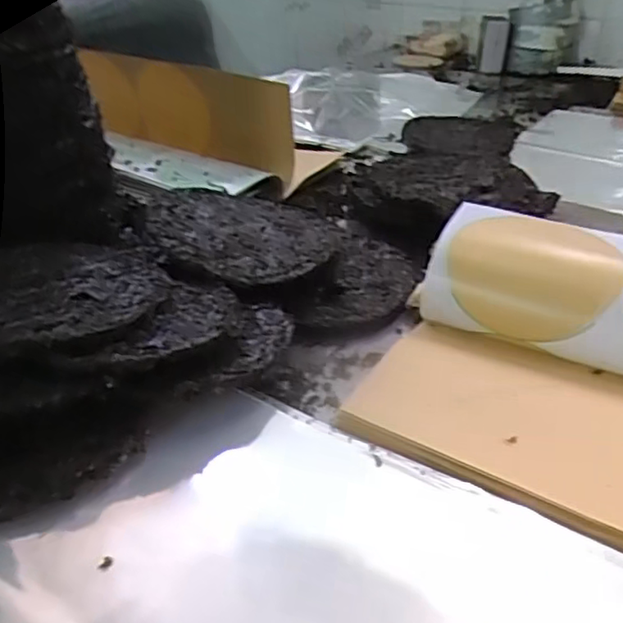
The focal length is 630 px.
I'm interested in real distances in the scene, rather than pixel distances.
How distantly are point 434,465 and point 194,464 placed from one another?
18.7cm

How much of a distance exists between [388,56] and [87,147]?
61.57 inches

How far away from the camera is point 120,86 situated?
1.016m

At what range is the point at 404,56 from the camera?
2.007m

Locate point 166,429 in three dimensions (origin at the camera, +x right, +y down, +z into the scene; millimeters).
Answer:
(-109, 89, 472)

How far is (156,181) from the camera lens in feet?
2.872

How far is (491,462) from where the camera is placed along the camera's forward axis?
0.464 metres

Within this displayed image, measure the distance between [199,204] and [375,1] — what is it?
167.0cm

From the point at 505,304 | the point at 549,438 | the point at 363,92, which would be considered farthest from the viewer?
the point at 363,92

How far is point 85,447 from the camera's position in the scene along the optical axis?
1.474ft

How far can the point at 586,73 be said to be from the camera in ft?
5.678

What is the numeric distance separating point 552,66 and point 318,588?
164.7cm

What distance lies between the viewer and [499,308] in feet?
1.994

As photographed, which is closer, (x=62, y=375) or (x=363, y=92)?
(x=62, y=375)

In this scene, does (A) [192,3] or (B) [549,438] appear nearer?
(B) [549,438]

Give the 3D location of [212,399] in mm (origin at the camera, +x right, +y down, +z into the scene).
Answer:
(-76, 68, 483)

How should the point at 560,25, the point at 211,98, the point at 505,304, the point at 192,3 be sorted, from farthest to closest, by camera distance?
1. the point at 192,3
2. the point at 560,25
3. the point at 211,98
4. the point at 505,304

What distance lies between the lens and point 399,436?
486 mm

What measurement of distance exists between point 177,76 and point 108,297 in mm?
572

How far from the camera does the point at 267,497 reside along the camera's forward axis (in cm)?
49.8

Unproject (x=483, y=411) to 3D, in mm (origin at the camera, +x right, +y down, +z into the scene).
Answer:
(140, 81, 511)

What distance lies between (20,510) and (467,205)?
1.687 feet
